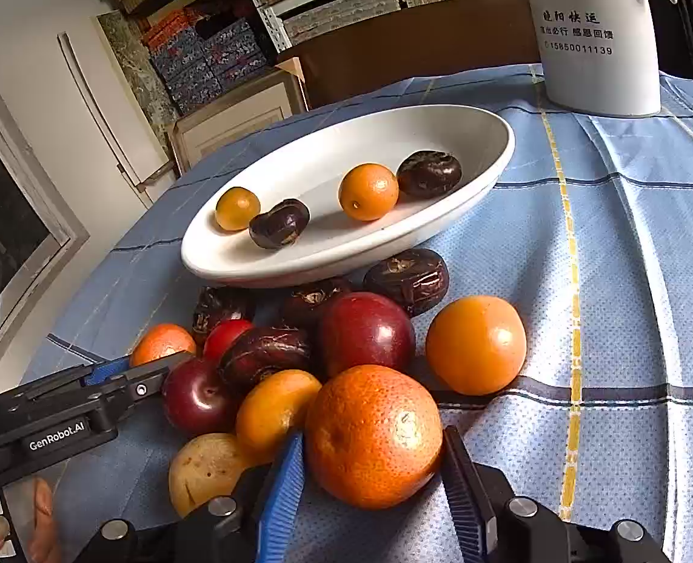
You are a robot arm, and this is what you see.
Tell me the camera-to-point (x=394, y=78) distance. About 1070 millimetres.
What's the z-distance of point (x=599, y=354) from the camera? About 122 millimetres.
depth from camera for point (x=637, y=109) About 264 millimetres.
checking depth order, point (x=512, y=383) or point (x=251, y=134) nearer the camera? Point (x=512, y=383).
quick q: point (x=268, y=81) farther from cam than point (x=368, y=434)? Yes.
